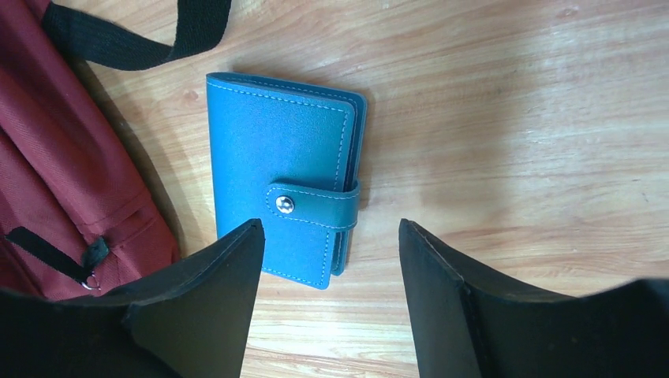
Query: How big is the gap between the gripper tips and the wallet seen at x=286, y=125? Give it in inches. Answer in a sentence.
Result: The distance separating the wallet seen at x=286, y=125 from the fingertips is 1.9 in.
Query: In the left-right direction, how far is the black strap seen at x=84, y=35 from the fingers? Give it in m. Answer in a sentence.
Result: Seen from the wrist camera, the black strap seen at x=84, y=35 is offset from the fingertips by 0.129 m left.
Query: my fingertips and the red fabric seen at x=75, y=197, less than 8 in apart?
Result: yes
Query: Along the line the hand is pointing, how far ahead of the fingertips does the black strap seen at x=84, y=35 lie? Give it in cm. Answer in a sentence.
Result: The forward distance from the fingertips along the approach axis to the black strap seen at x=84, y=35 is 9.8 cm.
